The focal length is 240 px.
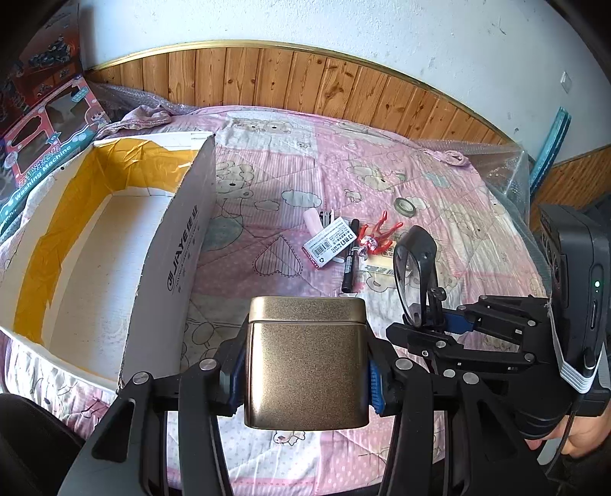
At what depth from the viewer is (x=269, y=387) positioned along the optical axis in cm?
7.3

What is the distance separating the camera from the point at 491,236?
479 millimetres

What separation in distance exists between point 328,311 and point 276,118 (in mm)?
650

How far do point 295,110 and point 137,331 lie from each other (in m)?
0.695

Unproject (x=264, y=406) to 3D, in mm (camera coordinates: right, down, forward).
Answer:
(-14, 52, 70)

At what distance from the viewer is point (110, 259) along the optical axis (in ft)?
0.824

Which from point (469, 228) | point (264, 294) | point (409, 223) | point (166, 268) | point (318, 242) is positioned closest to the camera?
point (166, 268)

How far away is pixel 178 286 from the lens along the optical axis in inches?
8.10

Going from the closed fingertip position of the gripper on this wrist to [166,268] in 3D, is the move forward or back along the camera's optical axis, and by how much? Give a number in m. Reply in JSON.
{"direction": "forward", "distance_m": 0.044}

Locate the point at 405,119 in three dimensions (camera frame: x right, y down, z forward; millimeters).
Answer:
(326, -453, 613)

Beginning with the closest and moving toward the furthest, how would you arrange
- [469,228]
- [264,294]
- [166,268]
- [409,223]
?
1. [166,268]
2. [264,294]
3. [409,223]
4. [469,228]

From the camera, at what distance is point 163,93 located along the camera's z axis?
1.593ft

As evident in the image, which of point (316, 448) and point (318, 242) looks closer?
point (316, 448)

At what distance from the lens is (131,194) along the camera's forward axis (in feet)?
1.051

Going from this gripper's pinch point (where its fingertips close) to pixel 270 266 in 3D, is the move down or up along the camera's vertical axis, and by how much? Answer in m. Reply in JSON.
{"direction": "up", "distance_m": 0.024}

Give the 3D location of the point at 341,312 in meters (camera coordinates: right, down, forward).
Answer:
(0.014, 0.020, 0.087)

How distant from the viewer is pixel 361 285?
1.031ft

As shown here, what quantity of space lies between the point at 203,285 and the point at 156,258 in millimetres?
120

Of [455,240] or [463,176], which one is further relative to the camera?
[463,176]

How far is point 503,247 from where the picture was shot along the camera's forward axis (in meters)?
0.470

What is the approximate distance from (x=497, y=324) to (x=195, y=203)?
30.9cm

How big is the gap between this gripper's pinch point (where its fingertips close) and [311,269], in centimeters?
18.6

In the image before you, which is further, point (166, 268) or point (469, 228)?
point (469, 228)

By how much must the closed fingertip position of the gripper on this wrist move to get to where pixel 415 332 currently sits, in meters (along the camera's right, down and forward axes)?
(0.078, 0.017, 0.016)

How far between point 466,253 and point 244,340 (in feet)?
1.578

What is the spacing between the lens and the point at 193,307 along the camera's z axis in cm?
25.1

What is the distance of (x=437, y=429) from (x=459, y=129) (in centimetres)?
88.6
